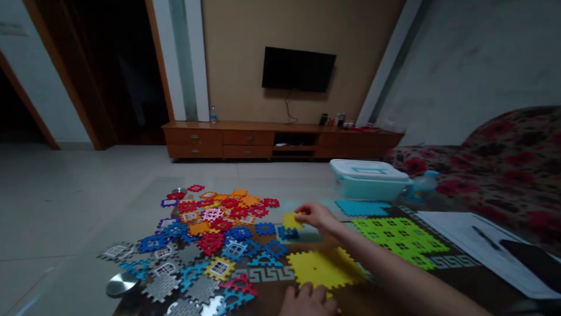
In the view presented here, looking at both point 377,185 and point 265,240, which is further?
point 377,185

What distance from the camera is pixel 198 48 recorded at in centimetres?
166.5

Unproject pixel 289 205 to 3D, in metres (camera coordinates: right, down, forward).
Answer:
(0.028, 0.217, 0.619)

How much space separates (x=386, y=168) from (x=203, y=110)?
72.28 inches

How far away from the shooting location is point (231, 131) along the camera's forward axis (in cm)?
184.4

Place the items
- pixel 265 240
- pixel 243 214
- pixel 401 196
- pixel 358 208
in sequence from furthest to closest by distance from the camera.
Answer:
pixel 401 196, pixel 358 208, pixel 243 214, pixel 265 240

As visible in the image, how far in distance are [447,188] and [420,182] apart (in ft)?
2.069

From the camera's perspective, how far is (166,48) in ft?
5.169

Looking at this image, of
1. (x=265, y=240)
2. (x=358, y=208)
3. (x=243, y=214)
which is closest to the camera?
(x=265, y=240)

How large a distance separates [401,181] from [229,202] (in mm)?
603

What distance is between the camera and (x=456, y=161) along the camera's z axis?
1.369 m

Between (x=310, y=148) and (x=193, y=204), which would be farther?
(x=310, y=148)

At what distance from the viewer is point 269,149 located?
1.998 metres

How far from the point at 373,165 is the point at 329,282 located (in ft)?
1.907

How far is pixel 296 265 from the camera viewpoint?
0.376 m

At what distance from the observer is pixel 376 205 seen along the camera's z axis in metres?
0.672

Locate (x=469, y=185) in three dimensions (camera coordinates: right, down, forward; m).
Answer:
(1.028, 0.203, 1.097)

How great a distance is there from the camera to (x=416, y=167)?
4.007 feet

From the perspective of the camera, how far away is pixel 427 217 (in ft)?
2.139

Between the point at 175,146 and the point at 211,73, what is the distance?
0.983 meters

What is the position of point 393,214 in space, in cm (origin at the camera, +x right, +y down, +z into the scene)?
(37.6, 25.5, 63.5)

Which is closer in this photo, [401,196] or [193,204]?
[193,204]

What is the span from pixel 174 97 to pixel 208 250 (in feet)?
6.518
